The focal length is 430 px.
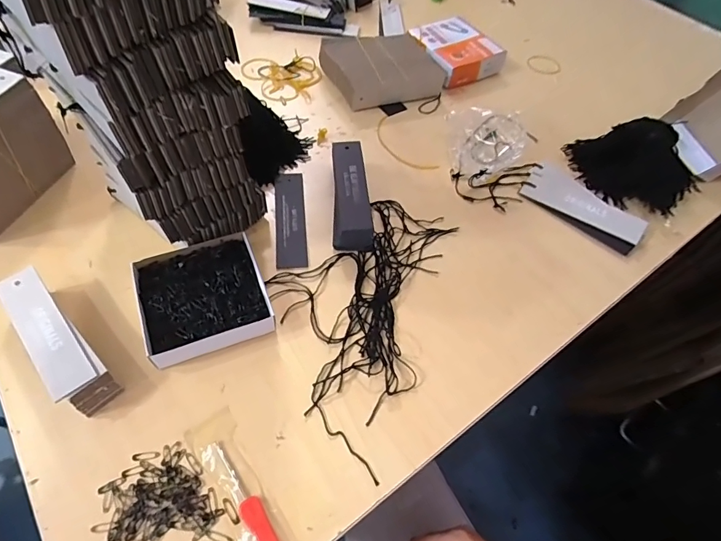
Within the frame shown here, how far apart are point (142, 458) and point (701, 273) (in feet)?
3.097

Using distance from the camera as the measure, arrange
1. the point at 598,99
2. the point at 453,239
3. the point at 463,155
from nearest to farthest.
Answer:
the point at 453,239 < the point at 463,155 < the point at 598,99

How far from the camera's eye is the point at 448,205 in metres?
0.477

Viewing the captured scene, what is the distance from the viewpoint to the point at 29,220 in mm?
409

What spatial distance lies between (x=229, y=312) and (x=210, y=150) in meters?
0.134

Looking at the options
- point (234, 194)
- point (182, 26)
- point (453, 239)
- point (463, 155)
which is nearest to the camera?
point (182, 26)

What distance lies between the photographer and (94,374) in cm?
30.1

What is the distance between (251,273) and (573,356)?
89.9cm

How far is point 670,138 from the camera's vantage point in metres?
0.550

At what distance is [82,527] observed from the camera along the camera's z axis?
0.276m

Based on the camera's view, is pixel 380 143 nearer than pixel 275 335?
No

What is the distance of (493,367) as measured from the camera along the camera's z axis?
37.5 centimetres

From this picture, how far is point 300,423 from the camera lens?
33.2 cm

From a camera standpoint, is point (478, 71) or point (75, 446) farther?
point (478, 71)

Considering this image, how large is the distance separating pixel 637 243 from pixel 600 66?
0.339 metres

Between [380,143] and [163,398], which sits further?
[380,143]

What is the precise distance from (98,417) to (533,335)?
1.222ft

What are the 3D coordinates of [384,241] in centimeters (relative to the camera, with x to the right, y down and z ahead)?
(2.3, -3.0, 43.9)

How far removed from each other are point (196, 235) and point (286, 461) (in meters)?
0.210

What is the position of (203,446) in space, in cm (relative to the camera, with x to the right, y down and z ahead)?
(-12.0, 13.4, 31.5)

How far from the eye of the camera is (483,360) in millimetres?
380

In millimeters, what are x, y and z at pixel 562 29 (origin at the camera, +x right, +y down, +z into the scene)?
(327, -393, 724)

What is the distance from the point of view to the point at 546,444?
3.440 feet
